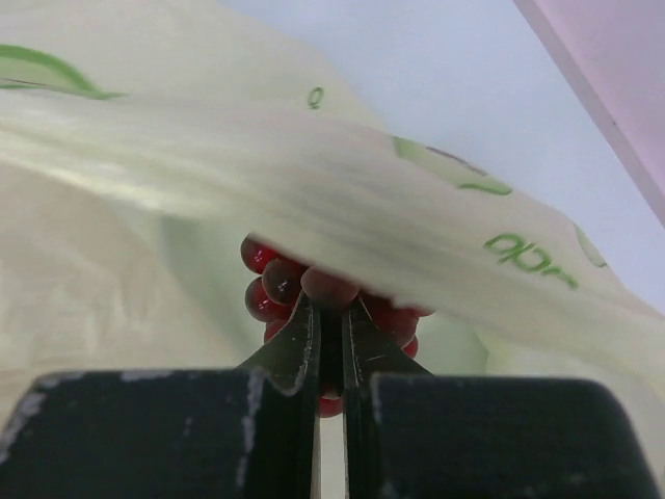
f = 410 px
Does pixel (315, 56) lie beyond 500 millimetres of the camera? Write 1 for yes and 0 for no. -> 0
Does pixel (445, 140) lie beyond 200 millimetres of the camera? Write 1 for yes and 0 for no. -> 1
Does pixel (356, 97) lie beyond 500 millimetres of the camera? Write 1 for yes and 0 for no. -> 0
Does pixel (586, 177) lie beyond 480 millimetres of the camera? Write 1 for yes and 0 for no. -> 0
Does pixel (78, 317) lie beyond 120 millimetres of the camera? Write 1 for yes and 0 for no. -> 1
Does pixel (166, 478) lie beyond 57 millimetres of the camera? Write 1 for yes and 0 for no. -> 0
